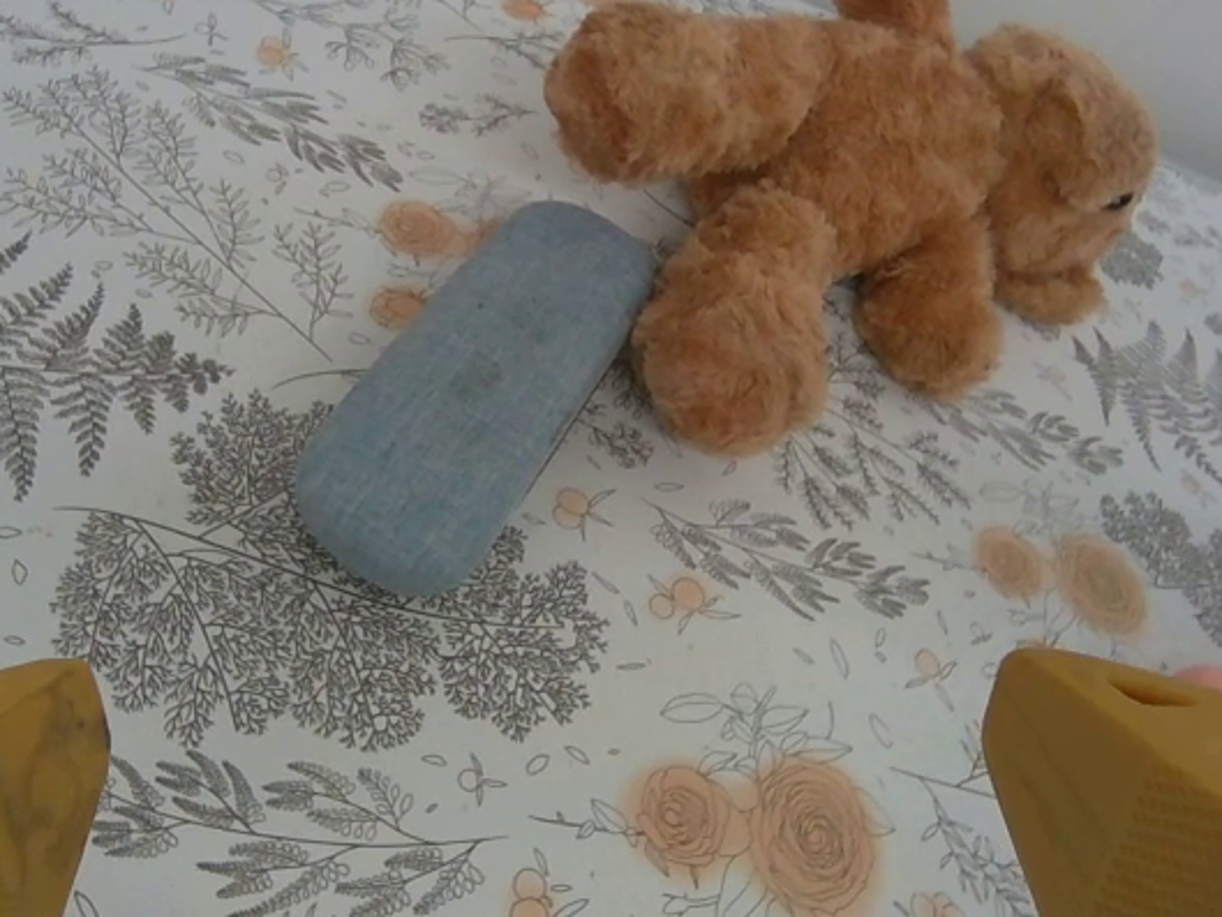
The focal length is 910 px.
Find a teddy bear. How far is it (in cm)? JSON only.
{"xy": [860, 155], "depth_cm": 35.0}
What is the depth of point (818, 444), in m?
0.352
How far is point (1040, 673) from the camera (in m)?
0.085
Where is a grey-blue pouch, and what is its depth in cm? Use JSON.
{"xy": [479, 386], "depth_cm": 27.7}
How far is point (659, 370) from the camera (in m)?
0.298
